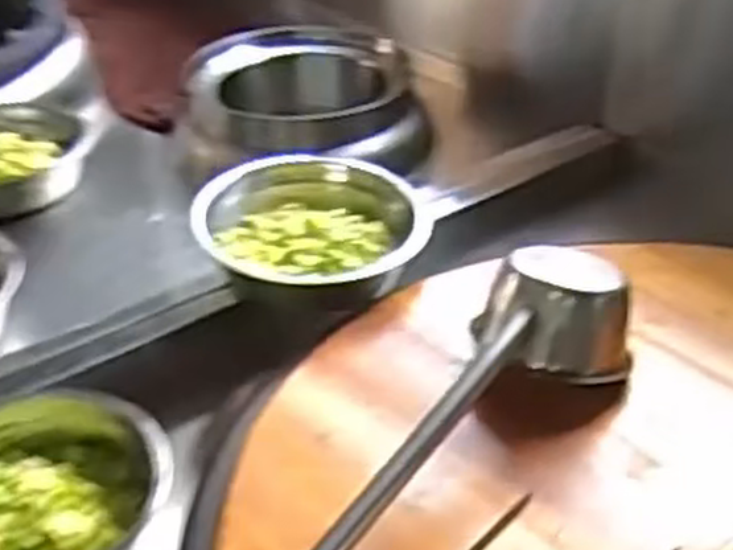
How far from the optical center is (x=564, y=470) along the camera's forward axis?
83.3cm

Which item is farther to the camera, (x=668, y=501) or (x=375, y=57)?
(x=375, y=57)

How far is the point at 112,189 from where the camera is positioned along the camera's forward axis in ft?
8.80

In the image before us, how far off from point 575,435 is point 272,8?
5.464 feet

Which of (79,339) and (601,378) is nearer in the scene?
(601,378)

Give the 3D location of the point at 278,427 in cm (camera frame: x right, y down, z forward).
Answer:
(-7.3, 12.6, 86.5)

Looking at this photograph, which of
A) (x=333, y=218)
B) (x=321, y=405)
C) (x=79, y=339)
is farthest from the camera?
(x=333, y=218)

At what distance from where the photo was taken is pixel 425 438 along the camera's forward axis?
0.79 m

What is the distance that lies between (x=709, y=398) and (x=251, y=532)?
1.310 feet

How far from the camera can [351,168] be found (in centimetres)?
107.1

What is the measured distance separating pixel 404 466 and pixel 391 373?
15.6 centimetres

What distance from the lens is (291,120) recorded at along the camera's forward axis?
54.95 inches

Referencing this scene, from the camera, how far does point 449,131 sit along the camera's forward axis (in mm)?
1707

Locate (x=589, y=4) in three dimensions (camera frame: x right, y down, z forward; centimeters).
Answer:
(35.6, -43.1, 171.2)

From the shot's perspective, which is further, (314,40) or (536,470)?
(314,40)

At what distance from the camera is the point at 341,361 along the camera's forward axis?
93.9 cm

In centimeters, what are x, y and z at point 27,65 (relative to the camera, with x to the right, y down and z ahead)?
(-47.9, -29.5, 147.8)

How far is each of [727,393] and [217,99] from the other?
77.6 centimetres

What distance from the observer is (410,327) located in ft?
3.26

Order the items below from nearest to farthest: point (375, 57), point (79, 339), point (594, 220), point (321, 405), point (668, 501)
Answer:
point (668, 501)
point (321, 405)
point (79, 339)
point (375, 57)
point (594, 220)

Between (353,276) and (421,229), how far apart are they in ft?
0.27

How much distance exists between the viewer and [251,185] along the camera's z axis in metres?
1.08

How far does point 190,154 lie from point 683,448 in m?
0.79
